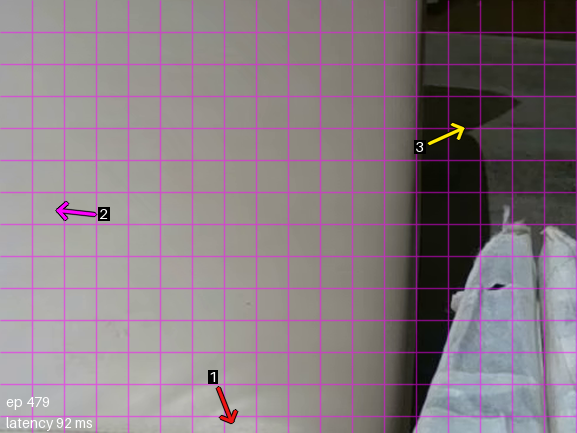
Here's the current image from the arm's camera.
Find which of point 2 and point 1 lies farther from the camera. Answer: Point 2.
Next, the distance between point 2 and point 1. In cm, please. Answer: Approx. 18.9 centimeters.
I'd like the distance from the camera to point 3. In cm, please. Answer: Approx. 130.0 centimeters.
